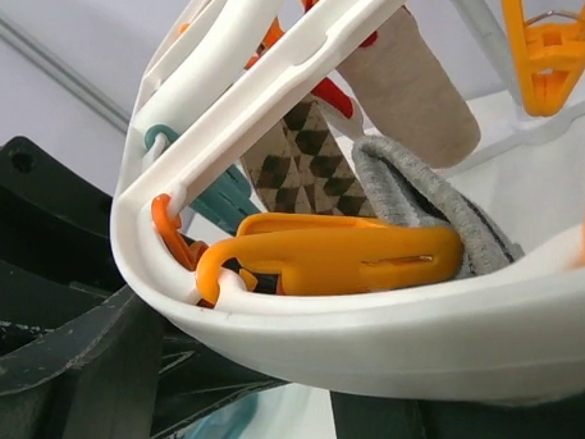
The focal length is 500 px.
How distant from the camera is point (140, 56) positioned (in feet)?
2.642

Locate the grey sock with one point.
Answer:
(423, 197)

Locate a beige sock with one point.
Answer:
[410,88]

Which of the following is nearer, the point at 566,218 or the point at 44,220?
the point at 44,220

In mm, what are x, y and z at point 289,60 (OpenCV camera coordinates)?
(-1, -37, 116)

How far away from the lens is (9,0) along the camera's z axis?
2.538 feet

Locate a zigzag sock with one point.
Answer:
(314, 159)

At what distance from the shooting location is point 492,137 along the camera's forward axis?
58.2cm

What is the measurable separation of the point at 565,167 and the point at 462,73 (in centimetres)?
19.1

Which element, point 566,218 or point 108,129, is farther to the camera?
point 108,129

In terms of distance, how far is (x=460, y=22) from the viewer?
58.2 centimetres

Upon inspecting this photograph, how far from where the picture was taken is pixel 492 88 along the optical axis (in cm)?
64.8

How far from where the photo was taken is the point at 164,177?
0.408 feet

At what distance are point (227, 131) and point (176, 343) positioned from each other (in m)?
0.066

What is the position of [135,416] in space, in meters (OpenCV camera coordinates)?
(-0.032, 0.041, 0.101)

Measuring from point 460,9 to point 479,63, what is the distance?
17.2cm

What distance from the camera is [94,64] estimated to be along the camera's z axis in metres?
0.857

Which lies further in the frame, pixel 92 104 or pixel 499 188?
pixel 92 104

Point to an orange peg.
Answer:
[346,255]

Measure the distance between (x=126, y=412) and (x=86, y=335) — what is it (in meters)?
0.017

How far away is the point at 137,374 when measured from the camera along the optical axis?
4.06 inches
